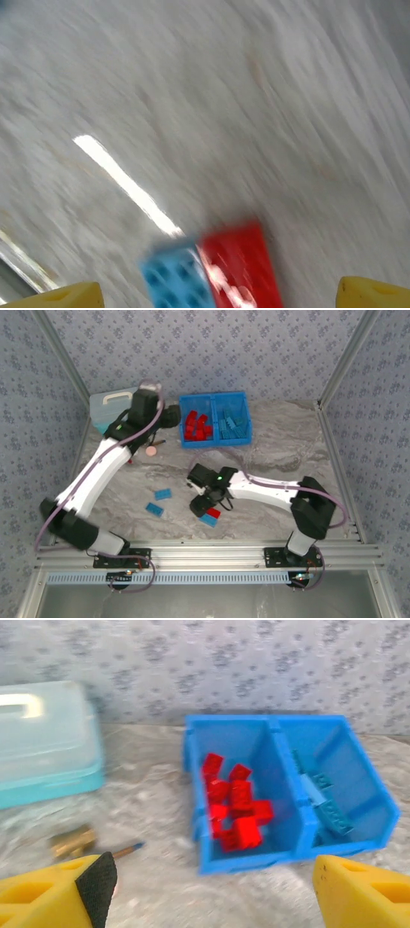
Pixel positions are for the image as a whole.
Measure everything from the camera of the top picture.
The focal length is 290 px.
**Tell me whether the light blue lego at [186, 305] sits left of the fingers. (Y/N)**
Y

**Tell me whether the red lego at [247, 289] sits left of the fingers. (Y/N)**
N

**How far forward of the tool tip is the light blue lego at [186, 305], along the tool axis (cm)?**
3.8 cm

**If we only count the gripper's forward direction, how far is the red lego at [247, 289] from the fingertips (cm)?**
3.7 cm

